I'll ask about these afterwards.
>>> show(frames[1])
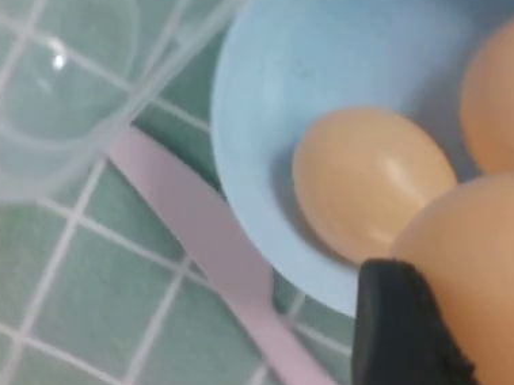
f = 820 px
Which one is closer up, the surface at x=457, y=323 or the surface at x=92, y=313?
surface at x=457, y=323
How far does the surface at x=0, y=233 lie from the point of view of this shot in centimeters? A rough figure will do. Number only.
29
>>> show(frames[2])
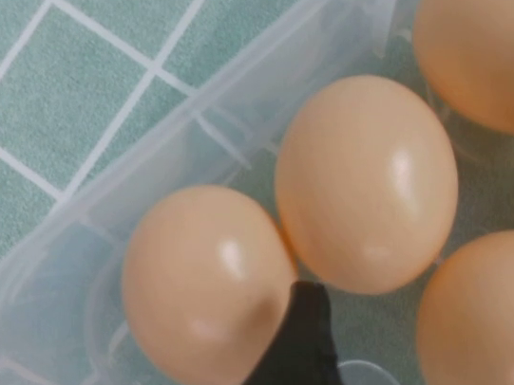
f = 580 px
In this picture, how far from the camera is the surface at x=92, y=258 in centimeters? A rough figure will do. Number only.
18
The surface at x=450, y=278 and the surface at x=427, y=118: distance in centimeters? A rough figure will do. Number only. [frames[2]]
4
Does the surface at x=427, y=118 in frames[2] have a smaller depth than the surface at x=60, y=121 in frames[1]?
yep
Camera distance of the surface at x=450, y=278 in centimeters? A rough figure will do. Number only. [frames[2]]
13
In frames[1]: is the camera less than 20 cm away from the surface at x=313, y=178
nope
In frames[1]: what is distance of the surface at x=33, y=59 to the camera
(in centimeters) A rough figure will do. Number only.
27
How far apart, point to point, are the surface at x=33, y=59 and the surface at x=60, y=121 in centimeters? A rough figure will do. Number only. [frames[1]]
2
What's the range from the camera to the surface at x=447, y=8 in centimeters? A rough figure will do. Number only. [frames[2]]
14
